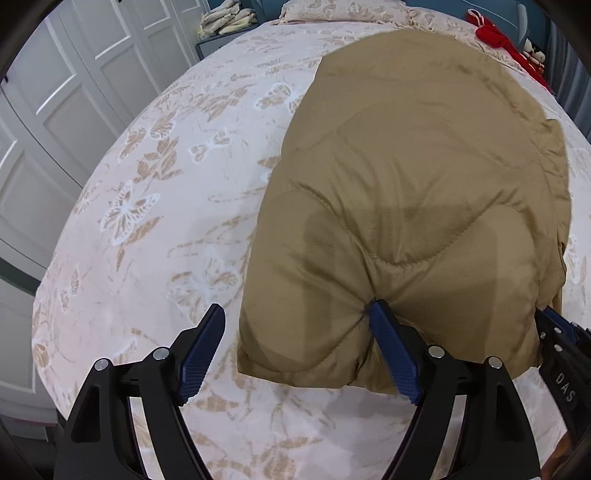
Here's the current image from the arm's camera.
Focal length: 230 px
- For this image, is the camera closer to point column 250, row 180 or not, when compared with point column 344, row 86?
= No
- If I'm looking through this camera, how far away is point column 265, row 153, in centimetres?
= 25.3
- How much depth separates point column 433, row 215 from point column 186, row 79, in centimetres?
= 37.2
